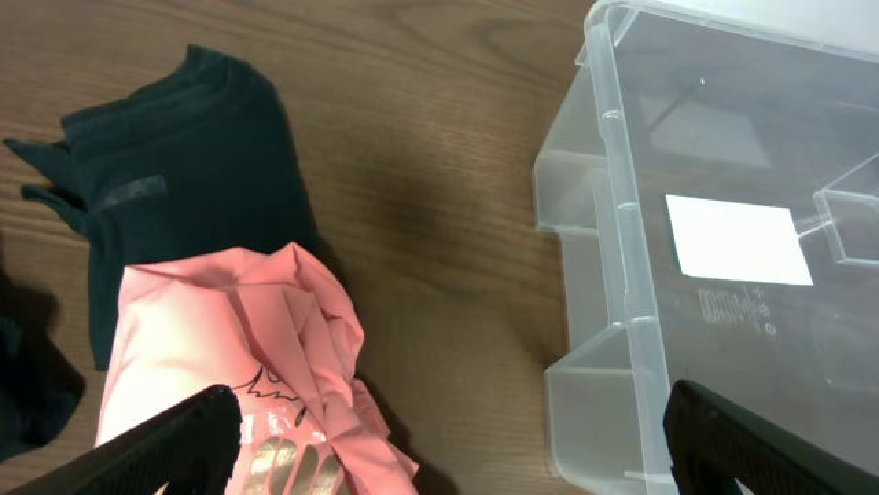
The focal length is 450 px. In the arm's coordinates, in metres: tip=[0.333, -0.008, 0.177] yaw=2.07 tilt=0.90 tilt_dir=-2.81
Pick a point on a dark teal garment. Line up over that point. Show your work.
Dark teal garment: pixel (172, 169)
Going straight down, the gripper lands at: (377, 430)
Offset right in the image: about -0.132 m
Offset up in the image: about 0.142 m
Image right, in the arm's axes = (cos(yaw), sin(yaw)) = (cos(2.07), sin(2.07)) = (-0.479, 0.878)
Image up, in the arm's axes = (-sin(yaw), cos(yaw)) = (-0.878, -0.479)
Move = offset right * image right + offset up * image up = -0.132 * (-0.479, 0.878) + 0.142 * (-0.878, -0.479) = (-0.061, -0.184) m
Goal = tip + move = (0.333, -0.008) + (-0.061, -0.184) = (0.272, -0.192) m
Distance to move = sqrt((-0.061)^2 + (-0.184)^2) = 0.194 m
Lined up before moving (within 0.02 m)? 0.194 >= 0.02, so no
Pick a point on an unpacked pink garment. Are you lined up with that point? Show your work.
Unpacked pink garment: pixel (239, 318)
Going straight down, the gripper lands at: (377, 430)
Offset right in the image: about -0.071 m
Offset up in the image: about 0.048 m
Image right, in the arm's axes = (cos(yaw), sin(yaw)) = (cos(2.07), sin(2.07)) = (-0.479, 0.878)
Image up, in the arm's axes = (-sin(yaw), cos(yaw)) = (-0.878, -0.479)
Move = offset right * image right + offset up * image up = -0.071 * (-0.479, 0.878) + 0.048 * (-0.878, -0.479) = (-0.008, -0.085) m
Goal = tip + move = (0.333, -0.008) + (-0.008, -0.085) = (0.325, -0.093) m
Distance to move = sqrt((-0.008)^2 + (-0.085)^2) = 0.085 m
Lined up (within 0.02 m)? 0.085 >= 0.02, so no
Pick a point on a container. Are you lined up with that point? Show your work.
Container: pixel (718, 110)
Going straight down, the gripper lands at: (377, 430)
Offset right in the image: about 0.223 m
Offset up in the image: about 0.212 m
Image right, in the arm's axes = (cos(yaw), sin(yaw)) = (cos(2.07), sin(2.07)) = (-0.479, 0.878)
Image up, in the arm's axes = (-sin(yaw), cos(yaw)) = (-0.878, -0.479)
Move = offset right * image right + offset up * image up = 0.223 * (-0.479, 0.878) + 0.212 * (-0.878, -0.479) = (-0.293, 0.094) m
Goal = tip + move = (0.333, -0.008) + (-0.293, 0.094) = (0.040, 0.086) m
Distance to move = sqrt((-0.293)^2 + 0.094^2) = 0.308 m
Lined up (within 0.02 m)? 0.308 >= 0.02, so no
